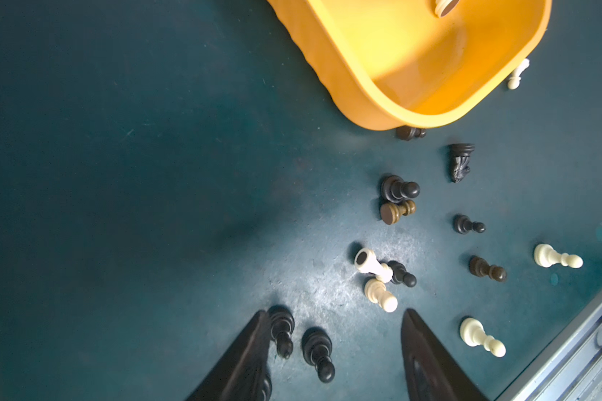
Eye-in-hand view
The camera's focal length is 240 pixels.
> What's the actual width across the black pawn at column 317, row 340?
Options: 15.4 centimetres | 1.9 centimetres | 3.8 centimetres | 7.6 centimetres
1.9 centimetres
> Between the black pawn at column 317, row 340 and the dark pawn at column 480, row 268, which is at greater depth?
Options: the dark pawn | the black pawn
the dark pawn
